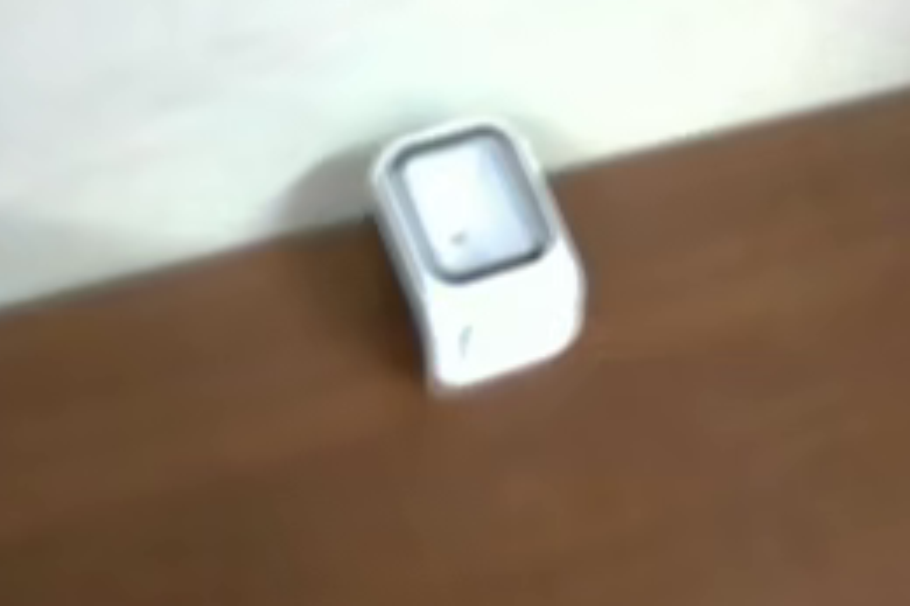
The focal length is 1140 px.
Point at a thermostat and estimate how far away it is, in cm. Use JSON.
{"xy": [477, 243], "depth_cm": 61.7}
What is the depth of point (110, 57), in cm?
55.9
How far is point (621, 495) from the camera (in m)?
0.62
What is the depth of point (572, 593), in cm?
58.8
